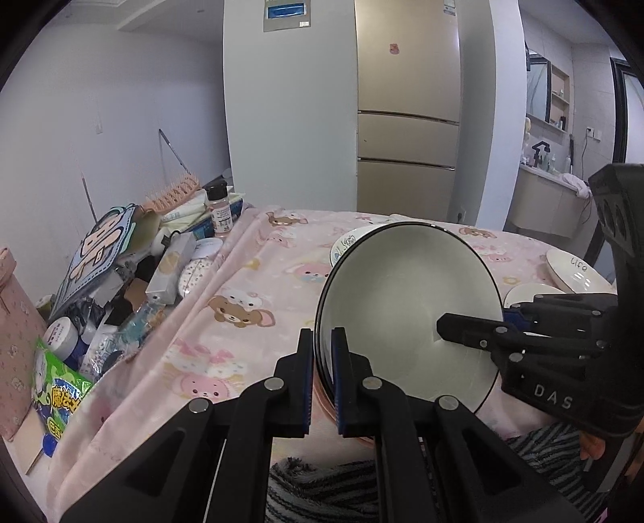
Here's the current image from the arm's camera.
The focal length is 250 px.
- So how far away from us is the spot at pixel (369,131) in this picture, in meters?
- about 1.045 metres
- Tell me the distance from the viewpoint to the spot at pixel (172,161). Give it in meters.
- about 2.411 metres
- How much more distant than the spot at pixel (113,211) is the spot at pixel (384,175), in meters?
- about 0.802 metres
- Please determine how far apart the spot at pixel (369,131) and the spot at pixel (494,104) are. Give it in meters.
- about 0.788 metres
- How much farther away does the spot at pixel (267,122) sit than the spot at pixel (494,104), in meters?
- about 0.619 metres
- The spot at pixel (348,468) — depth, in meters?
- about 0.107 metres
